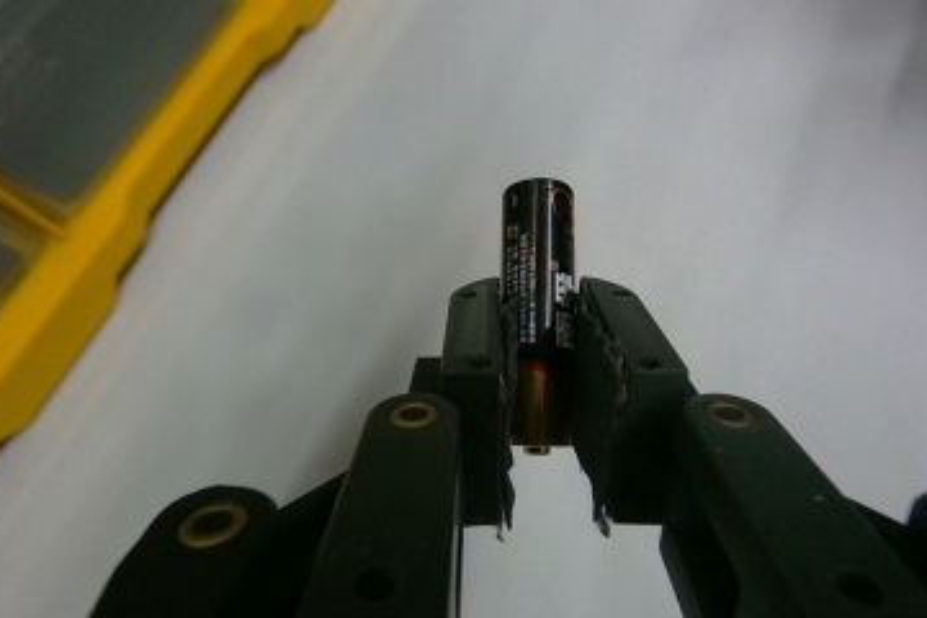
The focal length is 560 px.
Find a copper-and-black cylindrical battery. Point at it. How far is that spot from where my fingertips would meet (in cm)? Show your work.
Where the fingertips would meet: pixel (537, 341), depth ≈ 11.2 cm
Copper-and-black cylindrical battery: pixel (536, 199), depth ≈ 11.4 cm
Ahead = object depth − fingertip depth = 11.4 − 11.2 = 0.2 cm
Right of the fingertips ≈ 0.0 cm
Down from the fingertips ≈ -2.9 cm
Straight-line distance = √(ahead² + right² + down²) = √(0.2² + 0.0² + (-2.9)²) = 2.9 cm
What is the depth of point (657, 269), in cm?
20.8
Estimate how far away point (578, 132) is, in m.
0.227
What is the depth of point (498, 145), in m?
0.224
